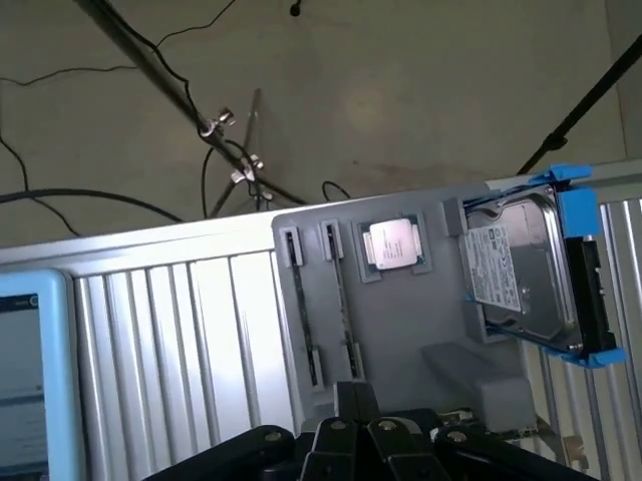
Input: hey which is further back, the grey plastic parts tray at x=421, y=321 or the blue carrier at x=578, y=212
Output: the grey plastic parts tray
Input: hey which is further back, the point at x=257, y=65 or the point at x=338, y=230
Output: the point at x=257, y=65
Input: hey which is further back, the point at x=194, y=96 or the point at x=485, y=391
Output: the point at x=194, y=96
